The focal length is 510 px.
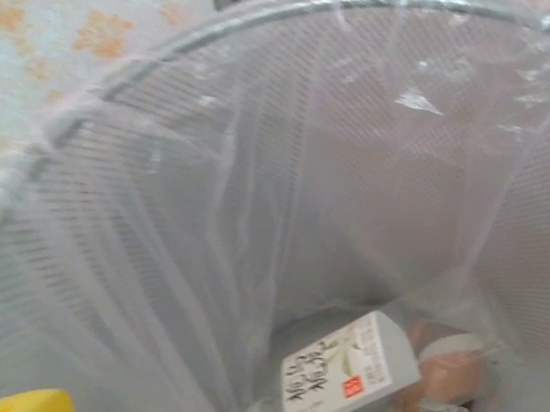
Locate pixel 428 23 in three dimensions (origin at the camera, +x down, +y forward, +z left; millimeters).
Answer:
(-77, 210, -65)

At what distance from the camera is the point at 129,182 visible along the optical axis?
198 millimetres

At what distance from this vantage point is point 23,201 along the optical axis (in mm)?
166

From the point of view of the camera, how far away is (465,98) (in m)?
0.227

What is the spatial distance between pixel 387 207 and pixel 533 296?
10.0 centimetres

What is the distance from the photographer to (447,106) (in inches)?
9.19

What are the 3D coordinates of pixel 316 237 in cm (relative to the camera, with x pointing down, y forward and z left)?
(1.9, 29.7, -2.5)

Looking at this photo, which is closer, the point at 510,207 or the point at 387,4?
the point at 387,4

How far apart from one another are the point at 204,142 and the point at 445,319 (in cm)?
22.1

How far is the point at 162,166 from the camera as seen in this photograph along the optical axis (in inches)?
8.20

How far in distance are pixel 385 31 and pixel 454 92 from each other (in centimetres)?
4.4

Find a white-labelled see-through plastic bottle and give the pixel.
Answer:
[339,385]

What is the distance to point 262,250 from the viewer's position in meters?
0.278

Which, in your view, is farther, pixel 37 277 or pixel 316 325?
pixel 316 325

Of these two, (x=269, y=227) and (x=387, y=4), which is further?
(x=269, y=227)

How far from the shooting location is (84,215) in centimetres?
18.2

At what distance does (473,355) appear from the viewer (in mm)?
328

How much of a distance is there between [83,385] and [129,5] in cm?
44.5
